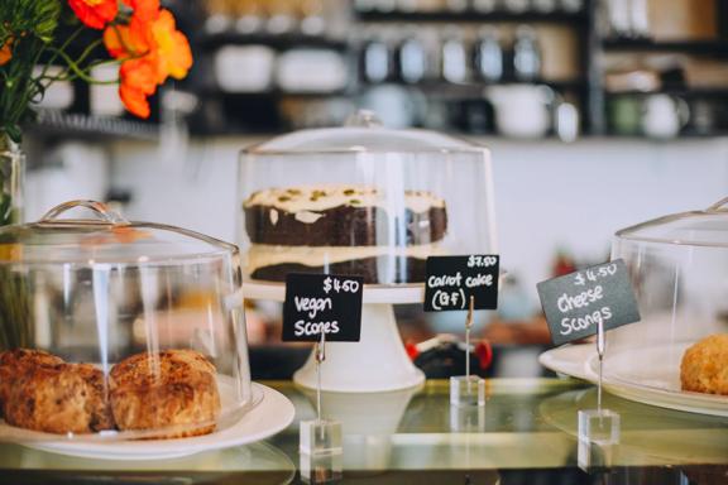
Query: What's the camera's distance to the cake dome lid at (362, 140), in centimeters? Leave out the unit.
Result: 160.1
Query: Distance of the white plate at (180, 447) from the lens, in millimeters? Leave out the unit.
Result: 1186
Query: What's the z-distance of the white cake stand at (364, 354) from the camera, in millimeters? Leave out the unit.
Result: 1510
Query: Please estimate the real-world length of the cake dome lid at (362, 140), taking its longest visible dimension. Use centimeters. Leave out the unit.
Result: 27.3
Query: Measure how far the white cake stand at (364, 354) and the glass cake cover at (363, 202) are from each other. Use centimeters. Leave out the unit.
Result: 16.3
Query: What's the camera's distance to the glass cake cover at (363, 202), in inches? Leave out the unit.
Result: 59.9
